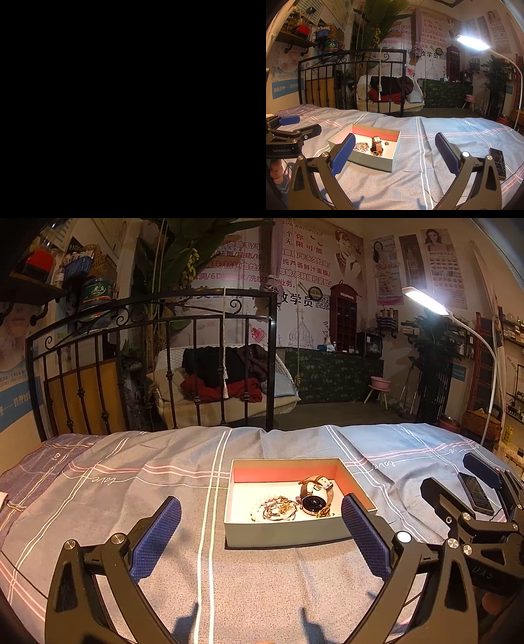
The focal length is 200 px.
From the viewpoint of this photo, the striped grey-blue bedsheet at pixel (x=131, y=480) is 31.5 cm away.
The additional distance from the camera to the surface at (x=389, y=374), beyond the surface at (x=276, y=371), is 91.7 cm.
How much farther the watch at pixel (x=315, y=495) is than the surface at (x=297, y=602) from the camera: 14.1 cm.
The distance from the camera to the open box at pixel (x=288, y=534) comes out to 22.1 cm.
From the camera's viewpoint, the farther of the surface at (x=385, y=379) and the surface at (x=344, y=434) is the surface at (x=385, y=379).
